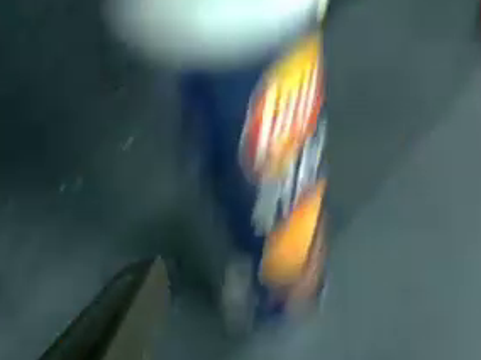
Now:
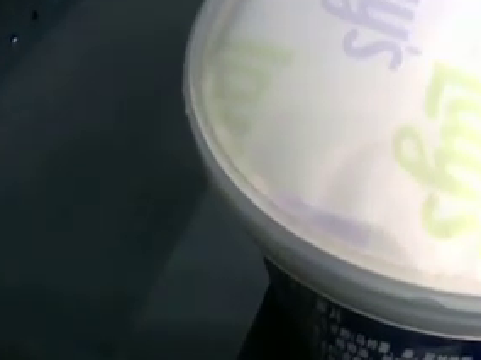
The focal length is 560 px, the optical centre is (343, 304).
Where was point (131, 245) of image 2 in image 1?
hidden
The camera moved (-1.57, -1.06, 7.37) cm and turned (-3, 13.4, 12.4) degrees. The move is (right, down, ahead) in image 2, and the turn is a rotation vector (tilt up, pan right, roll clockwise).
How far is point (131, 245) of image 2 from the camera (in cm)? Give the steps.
Match in image 1: hidden, so can't triangulate
Estimated depth ≈ 28.6 cm
